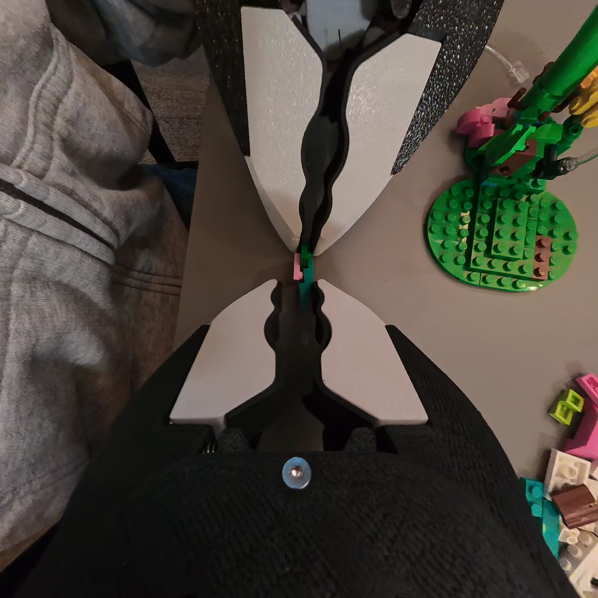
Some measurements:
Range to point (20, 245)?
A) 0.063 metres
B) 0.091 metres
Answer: B) 0.091 metres
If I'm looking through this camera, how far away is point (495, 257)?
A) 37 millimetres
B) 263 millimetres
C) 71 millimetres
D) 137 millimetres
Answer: D) 137 millimetres
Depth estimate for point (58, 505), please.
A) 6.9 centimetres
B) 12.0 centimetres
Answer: B) 12.0 centimetres
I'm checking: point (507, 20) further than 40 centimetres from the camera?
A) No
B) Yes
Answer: A) No
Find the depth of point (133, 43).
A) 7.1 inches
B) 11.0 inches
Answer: A) 7.1 inches
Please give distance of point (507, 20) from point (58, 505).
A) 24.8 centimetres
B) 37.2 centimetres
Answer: B) 37.2 centimetres
